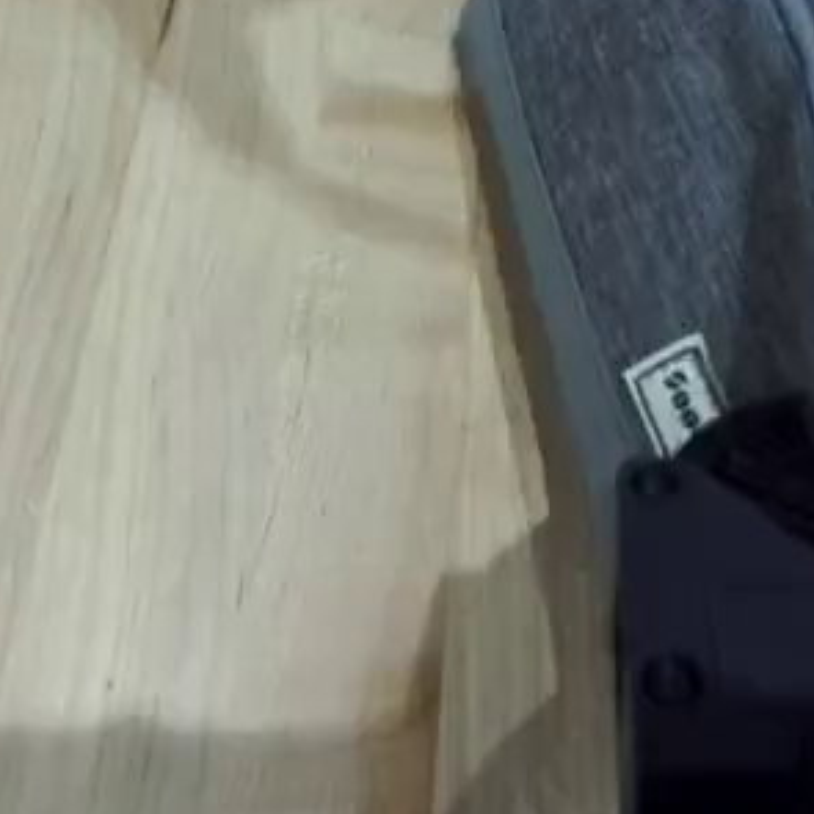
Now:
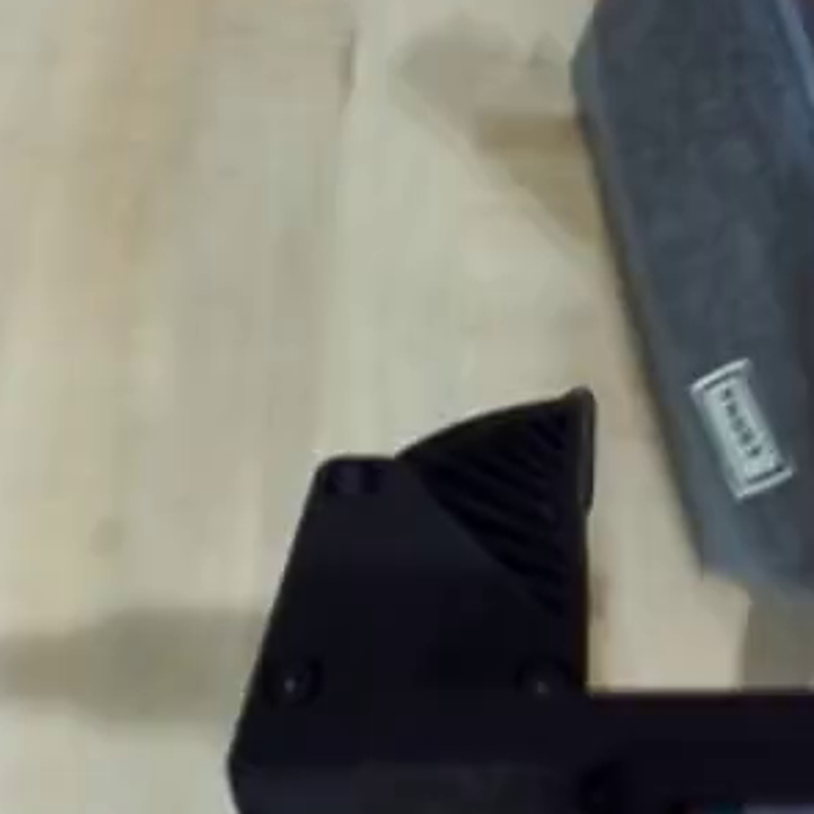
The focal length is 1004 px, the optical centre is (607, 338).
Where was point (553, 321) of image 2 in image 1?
[403, 329]
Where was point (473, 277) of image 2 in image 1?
[304, 267]
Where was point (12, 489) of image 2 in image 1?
out of view
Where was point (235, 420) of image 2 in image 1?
out of view
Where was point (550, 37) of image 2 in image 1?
[426, 3]
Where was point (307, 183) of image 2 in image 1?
[97, 135]
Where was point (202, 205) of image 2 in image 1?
out of view
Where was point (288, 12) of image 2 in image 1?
out of view
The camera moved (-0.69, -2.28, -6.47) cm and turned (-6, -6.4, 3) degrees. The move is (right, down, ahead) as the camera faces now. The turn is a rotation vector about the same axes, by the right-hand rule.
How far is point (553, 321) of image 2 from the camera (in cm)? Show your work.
Same point in image 1: (403, 329)
Lens distortion: small
With the camera's turn undone = (403, 329) rotated by (6, 6.4, -3) degrees = (514, 232)
Parallax in y = 232 - 321 = -89 px
Pixels from centre = 232 - 338 = -106 px
Depth = (focal length · move down - pixels from centre · move ahead) / parallax = (1004 · (-2.28) - (-106) · (-6.47)) / (-89) = (-2289.12 - 685.82) / (-89) = -2974.94 / (-89) = 33.4 cm
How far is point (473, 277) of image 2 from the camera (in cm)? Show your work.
Same point in image 1: (304, 267)
Lens distortion: small
With the camera's turn undone = (304, 267) rotated by (6, 6.4, -3) degrees = (414, 176)
Parallax in y = 176 - 277 = -101 px
Pixels from centre = 176 - 338 = -162 px
Depth = (focal length · move down - pixels from centre · move ahead) / parallax = (1004 · (-2.28) - (-162) · (-6.47)) / (-101) = (-2289.12 - 1048.14) / (-101) = -3337.26 / (-101) = 33.0 cm
